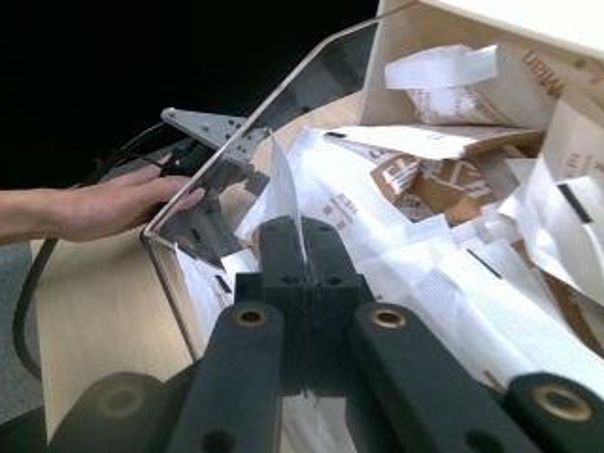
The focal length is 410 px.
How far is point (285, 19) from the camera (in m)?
0.578
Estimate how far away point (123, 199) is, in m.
0.337
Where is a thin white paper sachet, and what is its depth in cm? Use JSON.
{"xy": [469, 85], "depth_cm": 12.3}
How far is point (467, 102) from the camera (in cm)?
12.8
